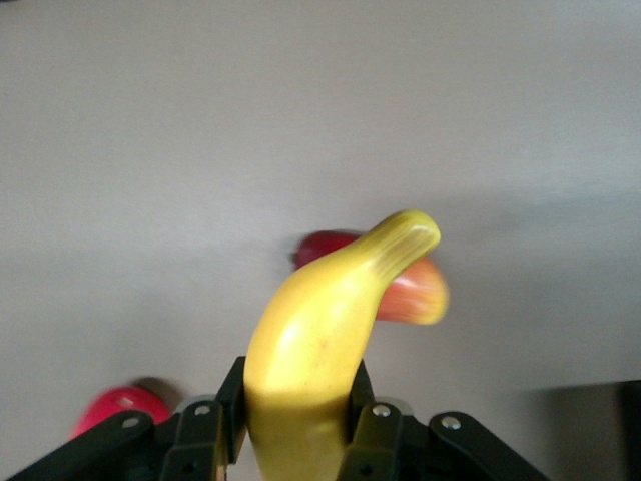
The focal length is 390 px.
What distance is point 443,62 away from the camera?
321 millimetres

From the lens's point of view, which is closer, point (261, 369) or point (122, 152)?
point (261, 369)

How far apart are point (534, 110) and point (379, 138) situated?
128 millimetres

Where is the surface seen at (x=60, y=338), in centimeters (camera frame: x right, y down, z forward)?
(-24.9, 8.8, 36.4)

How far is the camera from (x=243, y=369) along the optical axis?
0.15 metres

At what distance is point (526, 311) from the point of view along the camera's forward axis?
0.33 m

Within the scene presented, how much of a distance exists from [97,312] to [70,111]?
7.31 inches

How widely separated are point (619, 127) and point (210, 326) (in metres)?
0.38

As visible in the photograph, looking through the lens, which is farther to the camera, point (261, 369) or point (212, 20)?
point (212, 20)

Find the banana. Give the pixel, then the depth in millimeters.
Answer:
[331,341], 124 millimeters

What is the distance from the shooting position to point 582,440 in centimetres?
32.7

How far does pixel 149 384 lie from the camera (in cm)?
35.8

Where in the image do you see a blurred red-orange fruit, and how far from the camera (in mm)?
[415, 292], 281 mm

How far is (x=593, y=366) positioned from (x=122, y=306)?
416 mm

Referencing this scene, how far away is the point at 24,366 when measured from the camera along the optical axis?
369mm

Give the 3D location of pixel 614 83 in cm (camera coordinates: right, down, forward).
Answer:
(23.4, -13.0, 31.0)

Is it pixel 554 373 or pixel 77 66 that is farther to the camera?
pixel 77 66

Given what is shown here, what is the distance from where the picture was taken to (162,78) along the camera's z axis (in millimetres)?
342

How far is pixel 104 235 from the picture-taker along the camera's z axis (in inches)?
13.96
